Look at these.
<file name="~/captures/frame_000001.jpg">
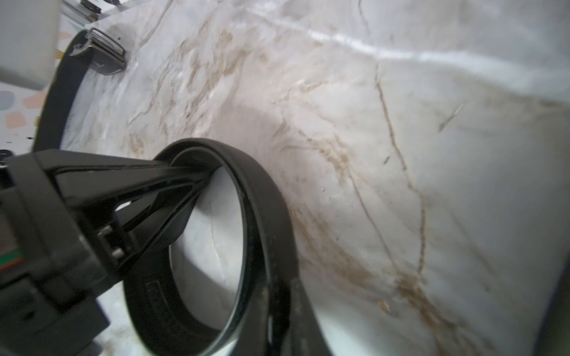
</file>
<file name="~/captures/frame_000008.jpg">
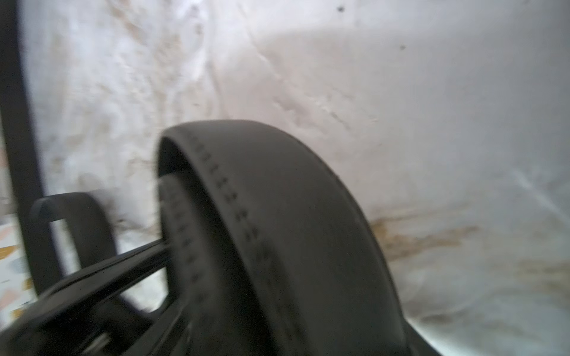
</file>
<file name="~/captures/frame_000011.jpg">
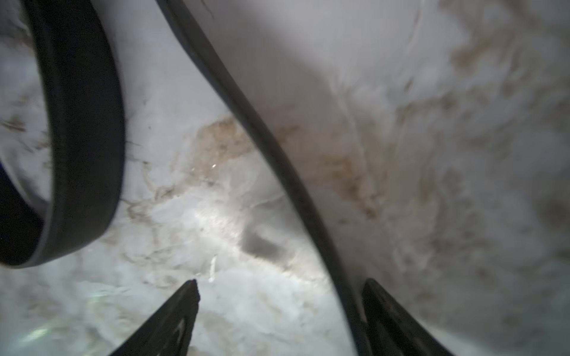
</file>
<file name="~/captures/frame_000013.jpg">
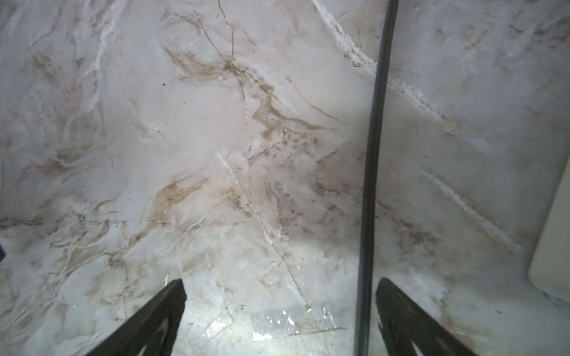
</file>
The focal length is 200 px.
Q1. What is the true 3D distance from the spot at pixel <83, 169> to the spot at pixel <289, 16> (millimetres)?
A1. 260 millimeters

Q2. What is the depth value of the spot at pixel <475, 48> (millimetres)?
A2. 137 millimeters

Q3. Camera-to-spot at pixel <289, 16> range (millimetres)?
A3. 177 millimeters

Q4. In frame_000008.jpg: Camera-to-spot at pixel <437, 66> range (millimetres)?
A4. 81 millimeters

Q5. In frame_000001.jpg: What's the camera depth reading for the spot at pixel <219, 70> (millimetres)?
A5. 181 millimeters

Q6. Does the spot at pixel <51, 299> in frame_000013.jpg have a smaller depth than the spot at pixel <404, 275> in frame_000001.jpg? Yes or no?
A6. no

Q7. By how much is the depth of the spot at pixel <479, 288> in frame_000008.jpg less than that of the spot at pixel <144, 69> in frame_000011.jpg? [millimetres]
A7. 31 millimeters

